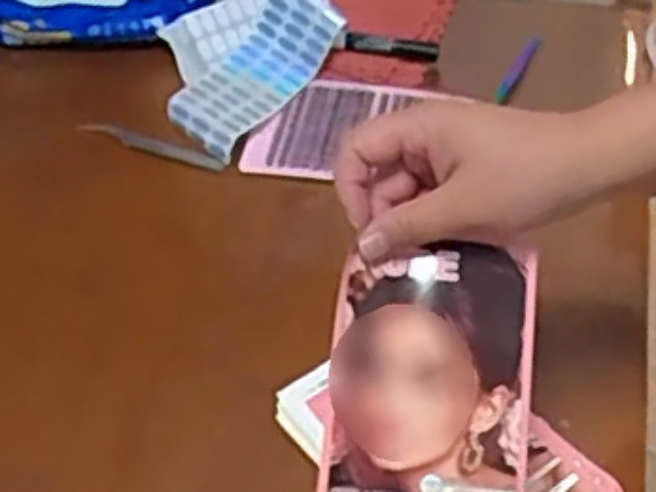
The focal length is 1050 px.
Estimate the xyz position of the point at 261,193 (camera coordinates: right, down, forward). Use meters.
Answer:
(-0.050, -0.040, 0.818)

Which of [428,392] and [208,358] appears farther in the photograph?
[208,358]

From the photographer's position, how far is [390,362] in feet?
1.686

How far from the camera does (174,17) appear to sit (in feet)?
2.956

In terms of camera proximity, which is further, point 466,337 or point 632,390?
point 632,390

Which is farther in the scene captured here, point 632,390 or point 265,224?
point 265,224

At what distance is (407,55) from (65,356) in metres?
0.368

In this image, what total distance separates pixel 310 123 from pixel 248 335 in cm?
19.9

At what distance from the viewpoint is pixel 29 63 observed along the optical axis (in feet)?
3.131

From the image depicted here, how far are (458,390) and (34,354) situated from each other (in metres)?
0.346

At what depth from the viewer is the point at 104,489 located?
68.9cm

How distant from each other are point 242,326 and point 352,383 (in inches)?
9.83

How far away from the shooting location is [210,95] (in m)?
0.863

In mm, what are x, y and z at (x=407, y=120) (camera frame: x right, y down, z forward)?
(39, -62, 519)

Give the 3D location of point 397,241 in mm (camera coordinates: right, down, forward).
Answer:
(35, -2, 521)

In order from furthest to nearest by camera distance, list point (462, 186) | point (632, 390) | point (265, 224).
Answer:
point (265, 224), point (632, 390), point (462, 186)

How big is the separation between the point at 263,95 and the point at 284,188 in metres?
0.093

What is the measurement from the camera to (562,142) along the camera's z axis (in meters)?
0.500

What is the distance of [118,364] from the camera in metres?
0.734

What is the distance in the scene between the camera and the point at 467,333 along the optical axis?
1.721 ft

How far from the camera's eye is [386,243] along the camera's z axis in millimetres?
521

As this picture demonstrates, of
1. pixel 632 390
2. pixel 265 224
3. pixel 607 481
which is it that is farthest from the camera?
pixel 265 224

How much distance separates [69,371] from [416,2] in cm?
42.6
